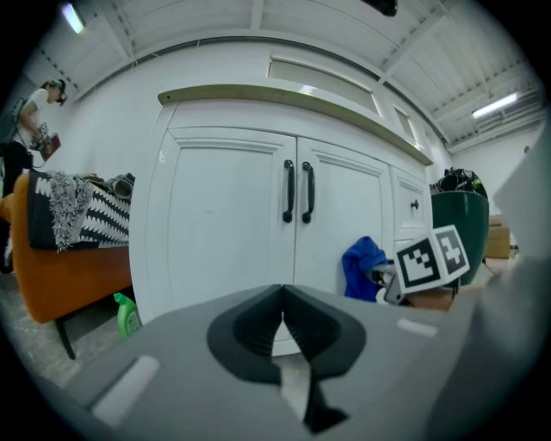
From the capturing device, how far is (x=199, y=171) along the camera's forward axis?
0.21m

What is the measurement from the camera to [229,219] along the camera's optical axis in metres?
0.22

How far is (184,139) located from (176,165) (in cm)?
6.0

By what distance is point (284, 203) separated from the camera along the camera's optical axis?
0.24 m

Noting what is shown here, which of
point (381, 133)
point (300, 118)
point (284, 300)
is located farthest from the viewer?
point (381, 133)

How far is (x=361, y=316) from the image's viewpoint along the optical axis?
50 millimetres

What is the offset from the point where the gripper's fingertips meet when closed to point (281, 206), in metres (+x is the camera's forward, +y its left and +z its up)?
(0.127, 0.003, 0.079)

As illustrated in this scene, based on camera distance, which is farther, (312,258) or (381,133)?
(381,133)

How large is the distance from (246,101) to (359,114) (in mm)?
287

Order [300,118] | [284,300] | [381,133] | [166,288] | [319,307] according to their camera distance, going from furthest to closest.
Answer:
[381,133] → [300,118] → [166,288] → [284,300] → [319,307]

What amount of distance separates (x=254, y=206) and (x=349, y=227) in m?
0.20

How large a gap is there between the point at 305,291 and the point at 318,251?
0.17m

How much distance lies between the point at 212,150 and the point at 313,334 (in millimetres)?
302

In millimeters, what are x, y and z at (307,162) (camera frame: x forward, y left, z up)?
(248, -60, 118)

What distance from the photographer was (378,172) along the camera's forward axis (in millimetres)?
291

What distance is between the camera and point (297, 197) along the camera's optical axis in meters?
0.24

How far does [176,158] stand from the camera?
0.663 ft

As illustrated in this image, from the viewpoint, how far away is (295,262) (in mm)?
235

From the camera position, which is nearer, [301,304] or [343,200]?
[301,304]

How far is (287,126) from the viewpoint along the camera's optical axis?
0.25m

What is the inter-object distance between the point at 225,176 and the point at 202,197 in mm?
58

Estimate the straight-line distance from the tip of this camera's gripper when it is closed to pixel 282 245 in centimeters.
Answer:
12.3

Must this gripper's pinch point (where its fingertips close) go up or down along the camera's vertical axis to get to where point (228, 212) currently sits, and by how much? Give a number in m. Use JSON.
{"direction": "up", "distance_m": 0.067}

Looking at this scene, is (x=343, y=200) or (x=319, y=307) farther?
(x=343, y=200)

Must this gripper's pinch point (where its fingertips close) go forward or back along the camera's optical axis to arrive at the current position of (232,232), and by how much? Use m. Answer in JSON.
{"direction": "forward", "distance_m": 0.109}

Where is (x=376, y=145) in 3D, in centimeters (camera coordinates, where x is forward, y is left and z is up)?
(30.0, -29.2, 22.1)

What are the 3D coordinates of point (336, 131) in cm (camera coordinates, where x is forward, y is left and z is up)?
(27.3, -14.5, 22.3)
